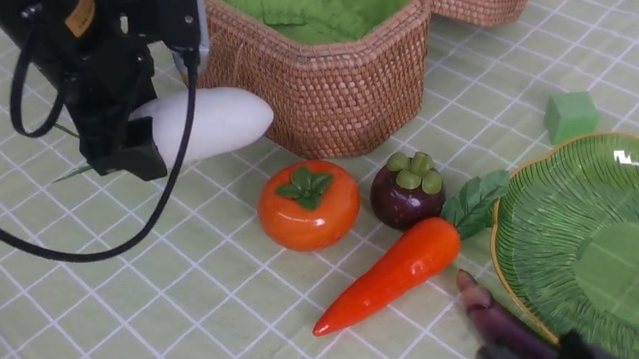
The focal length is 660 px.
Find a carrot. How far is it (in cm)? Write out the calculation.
Position in the image: (421, 253)
Edges: (317, 336), (508, 184)
Size in pixels = √((508 − 317)² + (336 − 184)²) = 244 px
True size ≈ 20.2 cm
Depth = focal length × true size ÷ size in pixels = 660 × 20.2 ÷ 244 = 54.6 cm
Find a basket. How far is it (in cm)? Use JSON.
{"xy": [339, 88], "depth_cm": 57.7}
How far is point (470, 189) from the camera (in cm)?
55.5
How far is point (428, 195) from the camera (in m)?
0.553
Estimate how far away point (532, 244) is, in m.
0.557
